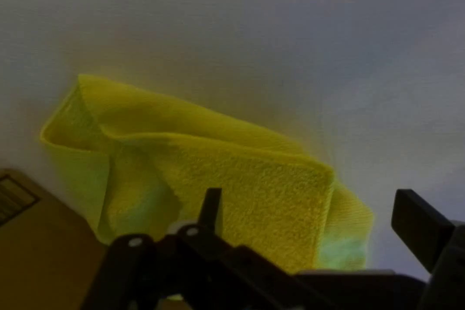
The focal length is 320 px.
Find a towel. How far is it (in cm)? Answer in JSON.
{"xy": [269, 201], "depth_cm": 21.1}
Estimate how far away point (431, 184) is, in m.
0.238
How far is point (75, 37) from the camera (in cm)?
24.3
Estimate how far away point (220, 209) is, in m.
0.140
